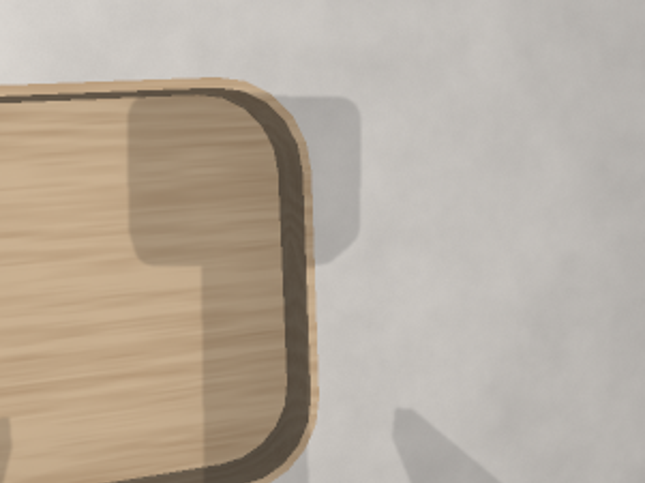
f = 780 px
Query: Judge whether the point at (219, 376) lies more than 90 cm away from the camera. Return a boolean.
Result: False
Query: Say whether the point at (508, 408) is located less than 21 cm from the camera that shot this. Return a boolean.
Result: False
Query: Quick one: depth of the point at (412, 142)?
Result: Roughly 46.3 cm
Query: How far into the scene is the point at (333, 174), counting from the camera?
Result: Roughly 44.5 cm
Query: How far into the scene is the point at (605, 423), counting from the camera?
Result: Roughly 53.9 cm
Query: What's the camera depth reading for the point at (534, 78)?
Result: Roughly 49.2 cm
